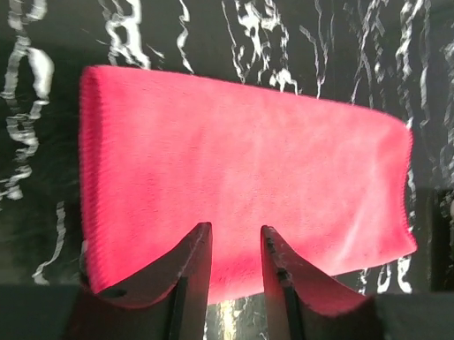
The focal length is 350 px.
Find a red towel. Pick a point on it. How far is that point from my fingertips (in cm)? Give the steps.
Where the fingertips would meet: at (236, 235), depth ≈ 14.9 cm
Red towel: at (181, 151), depth ≈ 21.9 cm
Ahead = object depth - fingertip depth = 21.9 - 14.9 = 7.0 cm
Right of the fingertips ≈ -3.6 cm
Down from the fingertips ≈ -4.4 cm
Straight-line distance = sqrt(ahead^2 + right^2 + down^2) = sqrt(7.0^2 + (-3.6)^2 + (-4.4)^2) = 9.0 cm
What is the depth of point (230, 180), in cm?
24.5
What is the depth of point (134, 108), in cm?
19.7
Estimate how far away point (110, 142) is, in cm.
18.9
